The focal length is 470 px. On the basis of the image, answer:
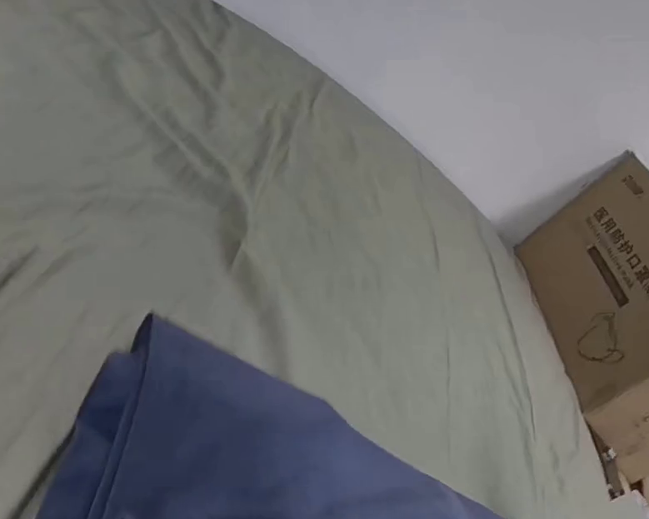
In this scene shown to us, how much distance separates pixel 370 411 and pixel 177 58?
46.7cm

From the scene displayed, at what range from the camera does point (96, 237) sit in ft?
0.840

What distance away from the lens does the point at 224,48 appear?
711mm

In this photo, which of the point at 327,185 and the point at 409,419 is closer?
the point at 409,419

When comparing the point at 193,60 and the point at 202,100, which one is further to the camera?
the point at 193,60

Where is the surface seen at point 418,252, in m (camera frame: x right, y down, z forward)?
(0.129, -0.014, 0.658)

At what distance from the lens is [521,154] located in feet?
4.182

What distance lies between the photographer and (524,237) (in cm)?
144.6

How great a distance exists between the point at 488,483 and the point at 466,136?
3.267 ft

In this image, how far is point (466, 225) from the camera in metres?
1.042

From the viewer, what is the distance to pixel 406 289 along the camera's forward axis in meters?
0.542

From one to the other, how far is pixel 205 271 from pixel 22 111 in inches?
7.19

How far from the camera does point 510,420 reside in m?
0.561

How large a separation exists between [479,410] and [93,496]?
1.456 feet

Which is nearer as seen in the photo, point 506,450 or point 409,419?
point 409,419

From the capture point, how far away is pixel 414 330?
1.606 feet

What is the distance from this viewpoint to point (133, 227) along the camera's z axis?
0.286 meters

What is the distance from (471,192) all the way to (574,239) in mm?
322

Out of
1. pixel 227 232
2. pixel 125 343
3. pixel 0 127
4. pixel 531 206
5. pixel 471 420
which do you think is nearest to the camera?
pixel 125 343

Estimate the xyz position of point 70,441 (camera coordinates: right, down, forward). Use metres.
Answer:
(-0.104, 0.074, 0.165)

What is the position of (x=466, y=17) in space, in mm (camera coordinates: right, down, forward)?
(366, -577, 1047)

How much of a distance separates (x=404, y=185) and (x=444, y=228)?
10.3cm

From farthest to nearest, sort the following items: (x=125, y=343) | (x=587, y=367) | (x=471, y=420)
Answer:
1. (x=587, y=367)
2. (x=471, y=420)
3. (x=125, y=343)
